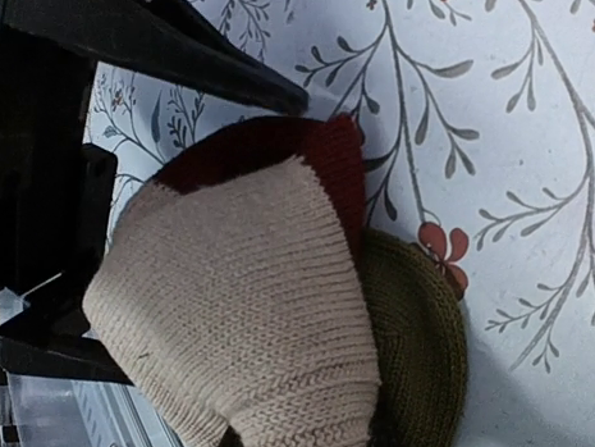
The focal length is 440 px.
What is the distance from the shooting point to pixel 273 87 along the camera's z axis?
0.099 m

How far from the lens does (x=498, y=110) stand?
3.45 inches

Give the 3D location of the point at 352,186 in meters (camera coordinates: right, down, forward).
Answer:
(0.014, -0.009, 0.107)

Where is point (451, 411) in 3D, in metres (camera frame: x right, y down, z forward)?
(0.034, 0.042, 0.087)

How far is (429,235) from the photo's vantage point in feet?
0.323

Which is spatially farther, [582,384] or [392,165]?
[392,165]

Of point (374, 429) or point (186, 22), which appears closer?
point (374, 429)

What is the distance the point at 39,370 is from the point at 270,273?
0.104 metres

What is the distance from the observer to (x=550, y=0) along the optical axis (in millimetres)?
78

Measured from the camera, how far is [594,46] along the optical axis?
0.234 feet

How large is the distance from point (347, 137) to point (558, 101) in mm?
53

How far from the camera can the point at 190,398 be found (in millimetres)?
89

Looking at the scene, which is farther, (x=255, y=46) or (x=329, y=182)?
(x=255, y=46)

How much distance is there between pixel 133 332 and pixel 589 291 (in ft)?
0.318

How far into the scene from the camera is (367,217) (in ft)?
0.368

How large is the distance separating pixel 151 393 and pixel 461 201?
8.7cm

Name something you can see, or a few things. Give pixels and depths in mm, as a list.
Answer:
- socks (252, 310): 80 mm

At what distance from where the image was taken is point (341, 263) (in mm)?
90
